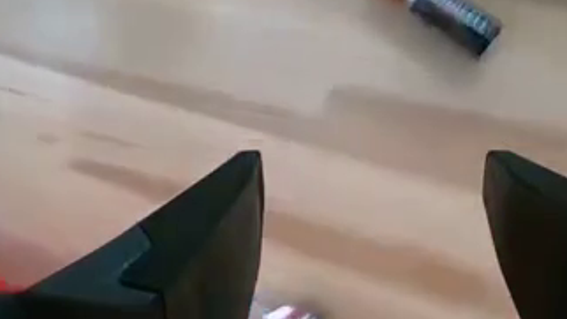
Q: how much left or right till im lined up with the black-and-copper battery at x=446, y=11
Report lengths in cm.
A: 2.8 to the right
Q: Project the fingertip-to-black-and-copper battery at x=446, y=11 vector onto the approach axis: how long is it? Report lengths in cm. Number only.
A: 9.2
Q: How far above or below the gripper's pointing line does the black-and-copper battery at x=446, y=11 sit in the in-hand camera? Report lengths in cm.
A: 0.8 up
